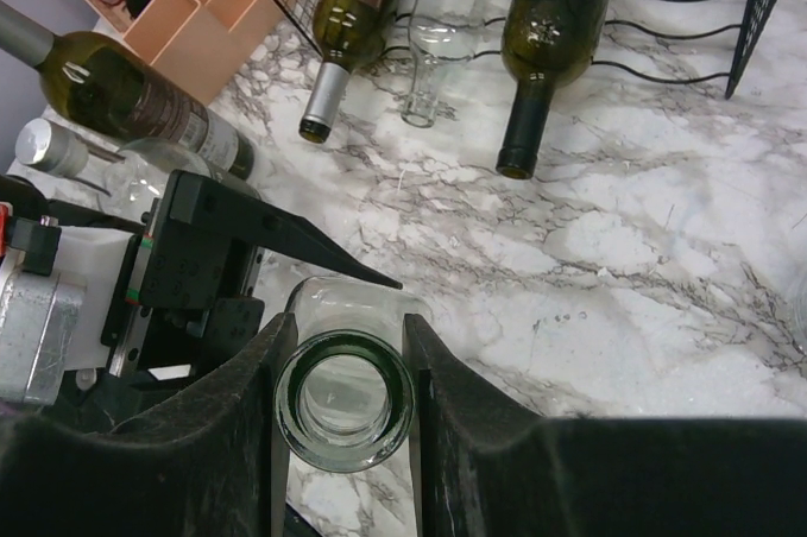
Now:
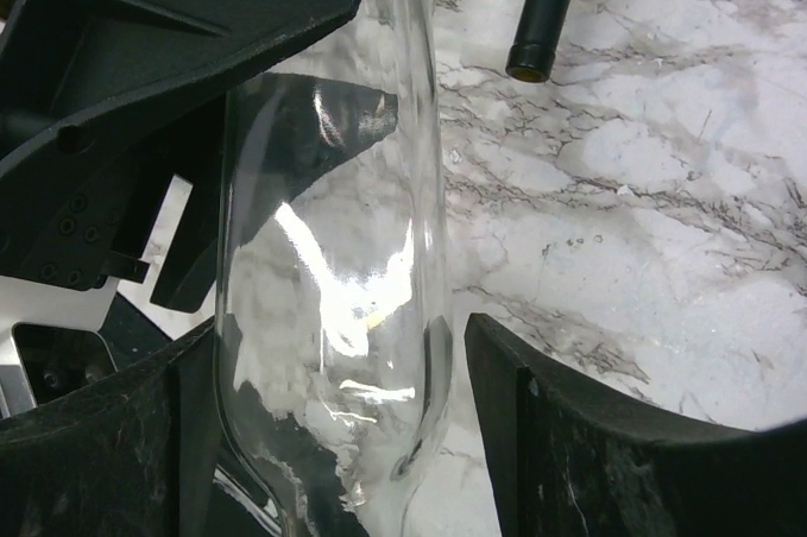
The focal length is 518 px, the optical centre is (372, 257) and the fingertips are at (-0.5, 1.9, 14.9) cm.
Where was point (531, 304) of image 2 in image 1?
[525, 375]
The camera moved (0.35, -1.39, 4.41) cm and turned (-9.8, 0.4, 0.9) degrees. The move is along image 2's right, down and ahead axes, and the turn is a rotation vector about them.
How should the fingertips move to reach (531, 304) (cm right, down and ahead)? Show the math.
In image 1: (525, 375)
Lens distortion: small
Corrected for the turn = (525, 375) rotated by (9.8, -0.4, -0.9) degrees = (519, 282)
Parallax in y = 282 - 304 = -22 px
Pixels from centre = 282 - 257 = 25 px
Depth = (focal length × move down - pixels from centre × move ahead) / parallax = (518 × (-1.39) - 25 × 4.41) / (-22) = (-720.02 - 110.25) / (-22) = -830.27 / (-22) = 37.7 cm
Right of the camera ≈ 11.7 cm
Down from the camera ≈ 3.5 cm
Offset = (right, down, depth) - fingertips = (11.7, 3.5, 37.7) - (-0.5, 1.9, 14.9) = (12.2, 1.6, 22.8) cm
Is that point where the fingertips would close? no
